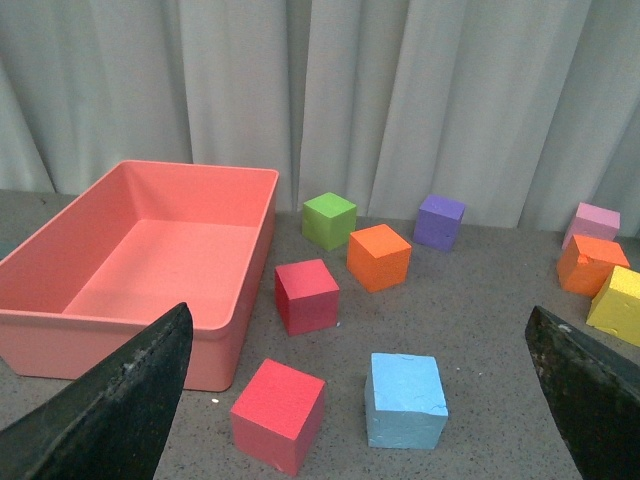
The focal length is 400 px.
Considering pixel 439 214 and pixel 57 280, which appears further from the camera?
pixel 439 214

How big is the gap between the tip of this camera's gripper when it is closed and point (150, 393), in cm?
5.1

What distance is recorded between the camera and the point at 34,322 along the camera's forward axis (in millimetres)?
340

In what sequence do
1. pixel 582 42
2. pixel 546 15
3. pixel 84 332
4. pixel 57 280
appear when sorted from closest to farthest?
1. pixel 84 332
2. pixel 57 280
3. pixel 546 15
4. pixel 582 42

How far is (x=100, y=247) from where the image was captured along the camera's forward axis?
21.66 inches

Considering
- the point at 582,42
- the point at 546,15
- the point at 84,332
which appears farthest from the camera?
the point at 582,42

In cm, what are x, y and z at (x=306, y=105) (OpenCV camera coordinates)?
(-1.9, -21.1, 59.9)

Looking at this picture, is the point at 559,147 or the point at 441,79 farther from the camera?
the point at 559,147

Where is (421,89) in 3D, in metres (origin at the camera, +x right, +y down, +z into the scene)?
(0.149, -0.228, 0.579)

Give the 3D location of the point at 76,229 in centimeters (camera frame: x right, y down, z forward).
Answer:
(-30.3, -2.0, 49.4)

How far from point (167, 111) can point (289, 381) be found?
0.491 meters

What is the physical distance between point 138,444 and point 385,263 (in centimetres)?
45.9

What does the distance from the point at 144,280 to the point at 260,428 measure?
30.4 centimetres

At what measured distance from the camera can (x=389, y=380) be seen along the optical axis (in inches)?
13.79

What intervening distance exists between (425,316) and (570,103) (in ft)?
1.331

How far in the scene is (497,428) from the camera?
0.380 m

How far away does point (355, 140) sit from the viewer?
0.653 meters

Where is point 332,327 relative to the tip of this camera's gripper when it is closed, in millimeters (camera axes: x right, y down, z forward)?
(6, 80, 380)

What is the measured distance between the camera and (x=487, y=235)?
680 millimetres

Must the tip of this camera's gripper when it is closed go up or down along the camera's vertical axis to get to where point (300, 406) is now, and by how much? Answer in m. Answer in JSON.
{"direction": "down", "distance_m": 0.113}

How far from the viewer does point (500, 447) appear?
36.4 centimetres

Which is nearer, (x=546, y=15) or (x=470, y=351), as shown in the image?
(x=470, y=351)

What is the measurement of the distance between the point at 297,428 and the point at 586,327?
41.1 centimetres

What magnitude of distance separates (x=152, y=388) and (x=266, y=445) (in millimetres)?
280

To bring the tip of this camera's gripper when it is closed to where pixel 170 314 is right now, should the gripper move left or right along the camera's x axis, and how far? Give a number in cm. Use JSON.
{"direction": "left", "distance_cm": 4.4}

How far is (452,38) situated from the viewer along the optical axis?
0.542 meters

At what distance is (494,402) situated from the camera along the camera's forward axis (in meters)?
0.405
